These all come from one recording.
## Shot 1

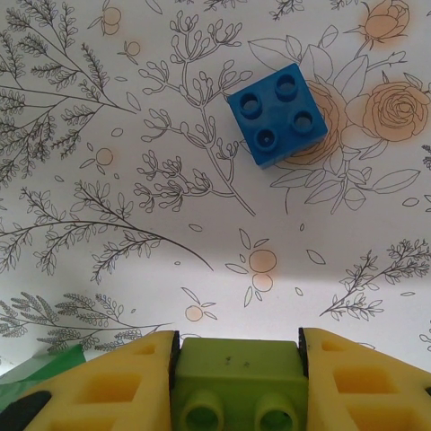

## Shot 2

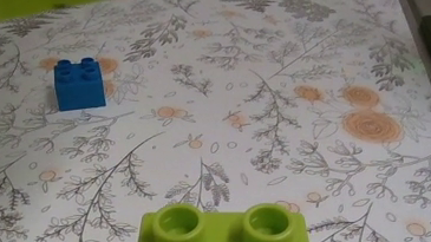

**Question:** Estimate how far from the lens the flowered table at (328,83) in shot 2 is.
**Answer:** ~355mm

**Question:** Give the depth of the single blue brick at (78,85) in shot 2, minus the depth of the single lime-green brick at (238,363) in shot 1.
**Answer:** 224mm

